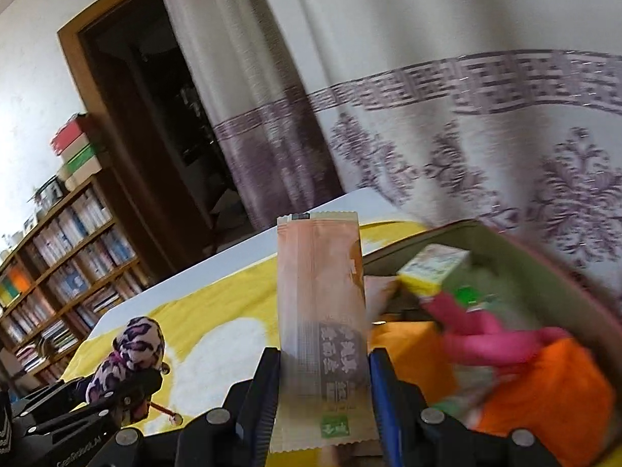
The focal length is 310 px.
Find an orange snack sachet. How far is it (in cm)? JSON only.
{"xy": [323, 327], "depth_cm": 11.9}
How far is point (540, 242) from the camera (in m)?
0.255
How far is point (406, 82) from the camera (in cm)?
31.6
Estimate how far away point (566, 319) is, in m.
0.173
